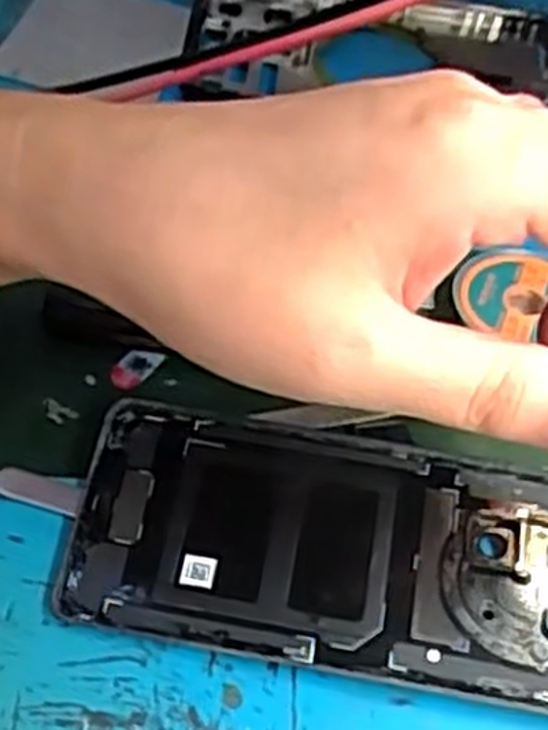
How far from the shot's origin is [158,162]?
0.693 feet

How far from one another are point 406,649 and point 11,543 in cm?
11.1

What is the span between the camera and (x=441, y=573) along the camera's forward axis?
27.7 centimetres

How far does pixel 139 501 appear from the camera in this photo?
0.930ft

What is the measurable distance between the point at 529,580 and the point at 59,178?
6.33 inches

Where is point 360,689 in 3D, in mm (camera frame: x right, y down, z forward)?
(22, 84, 258)

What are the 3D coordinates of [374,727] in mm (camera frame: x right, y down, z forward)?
(26, 92, 254)

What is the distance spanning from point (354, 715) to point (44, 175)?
0.151 metres

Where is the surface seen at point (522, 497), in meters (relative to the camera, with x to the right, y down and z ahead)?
(0.070, 0.038, 0.293)

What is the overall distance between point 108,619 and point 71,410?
73mm

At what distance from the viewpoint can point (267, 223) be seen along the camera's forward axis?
205 mm

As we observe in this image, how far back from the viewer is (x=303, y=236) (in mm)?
205

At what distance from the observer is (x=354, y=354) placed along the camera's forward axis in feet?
0.689

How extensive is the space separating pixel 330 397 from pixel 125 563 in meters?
0.088

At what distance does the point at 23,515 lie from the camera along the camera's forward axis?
0.923 ft

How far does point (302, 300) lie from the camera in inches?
8.14

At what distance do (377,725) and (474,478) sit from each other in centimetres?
7.8

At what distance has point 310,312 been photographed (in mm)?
207
